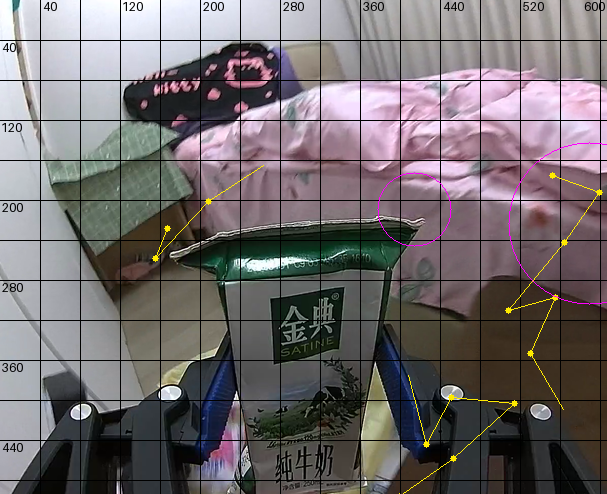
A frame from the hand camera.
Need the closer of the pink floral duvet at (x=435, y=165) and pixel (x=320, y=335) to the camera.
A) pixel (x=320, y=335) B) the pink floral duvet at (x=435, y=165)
A
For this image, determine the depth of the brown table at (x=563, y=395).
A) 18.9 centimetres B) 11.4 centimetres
A
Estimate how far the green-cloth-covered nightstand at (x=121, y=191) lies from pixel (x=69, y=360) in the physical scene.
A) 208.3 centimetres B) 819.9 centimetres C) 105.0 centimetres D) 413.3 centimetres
C
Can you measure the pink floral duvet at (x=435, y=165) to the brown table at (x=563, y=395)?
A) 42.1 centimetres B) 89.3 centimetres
A
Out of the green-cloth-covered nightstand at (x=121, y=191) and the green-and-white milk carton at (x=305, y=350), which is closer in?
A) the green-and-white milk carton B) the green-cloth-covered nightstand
A
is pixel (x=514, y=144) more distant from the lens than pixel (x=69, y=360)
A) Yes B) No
B
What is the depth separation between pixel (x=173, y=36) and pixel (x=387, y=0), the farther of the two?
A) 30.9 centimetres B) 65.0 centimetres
A
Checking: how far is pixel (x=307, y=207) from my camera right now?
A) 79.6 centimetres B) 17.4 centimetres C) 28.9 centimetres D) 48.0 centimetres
A
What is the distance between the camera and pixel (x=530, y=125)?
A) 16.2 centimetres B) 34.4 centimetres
B
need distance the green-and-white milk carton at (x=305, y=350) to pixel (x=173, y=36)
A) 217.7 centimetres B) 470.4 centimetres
A
